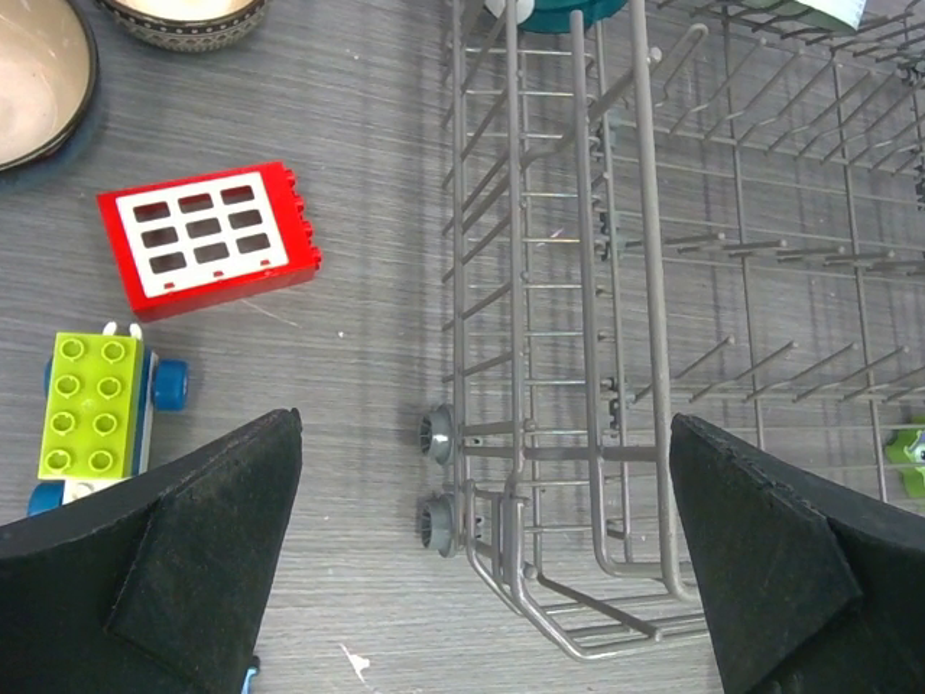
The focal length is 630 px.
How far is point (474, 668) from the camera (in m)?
0.371
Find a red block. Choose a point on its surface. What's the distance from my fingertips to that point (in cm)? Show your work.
Where the fingertips would meet: at (483, 426), depth ~ 14.9 cm
Red block: at (207, 232), depth ~ 33.1 cm
Ahead = object depth - fingertip depth = 33.1 - 14.9 = 18.2 cm
Right of the fingertips ~ -15.0 cm
Down from the fingertips ~ -8.1 cm
Straight-line distance = sqrt(ahead**2 + right**2 + down**2) = sqrt(18.2**2 + (-15.0)**2 + (-8.1)**2) = 24.9 cm
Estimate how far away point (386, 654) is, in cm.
35.6
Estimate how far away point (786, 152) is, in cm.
51.7
